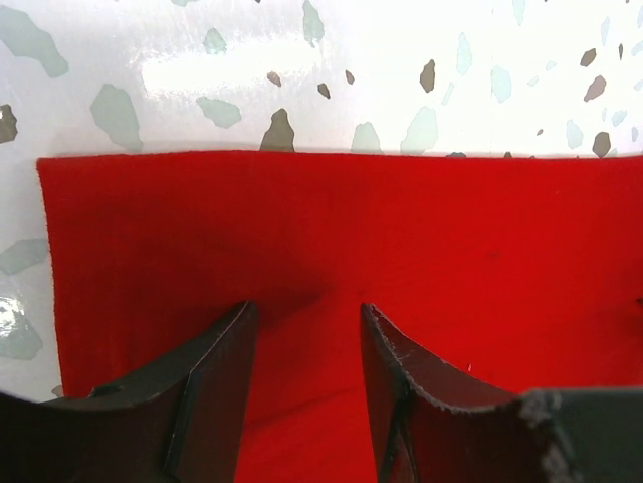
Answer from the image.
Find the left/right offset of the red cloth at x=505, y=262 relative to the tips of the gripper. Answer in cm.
Right 10.7 cm.
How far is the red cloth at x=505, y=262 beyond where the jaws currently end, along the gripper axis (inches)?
2.2 in.
